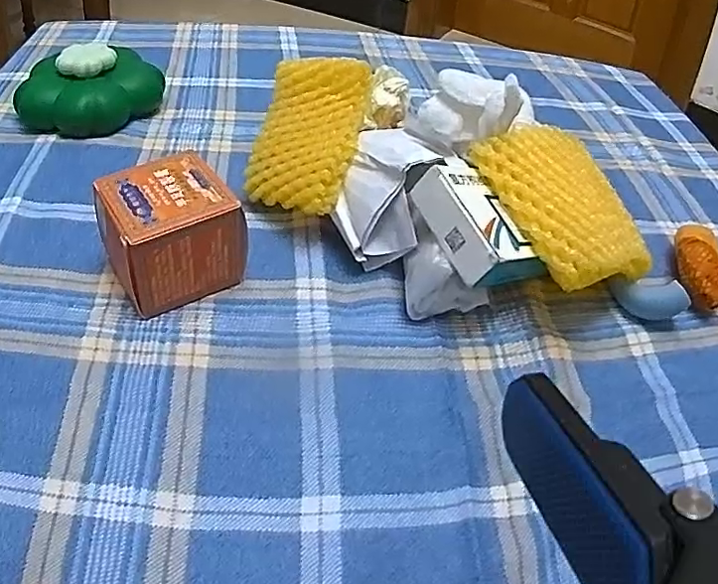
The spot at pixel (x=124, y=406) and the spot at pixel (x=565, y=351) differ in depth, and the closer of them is the spot at pixel (x=124, y=406).
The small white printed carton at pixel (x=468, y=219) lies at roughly 23.4 cm from the camera.
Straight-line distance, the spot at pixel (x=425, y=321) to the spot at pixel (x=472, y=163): 7.1 cm.
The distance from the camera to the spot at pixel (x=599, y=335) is 26.7 cm.
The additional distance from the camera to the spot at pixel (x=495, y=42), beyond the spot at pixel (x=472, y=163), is 177.4 cm.
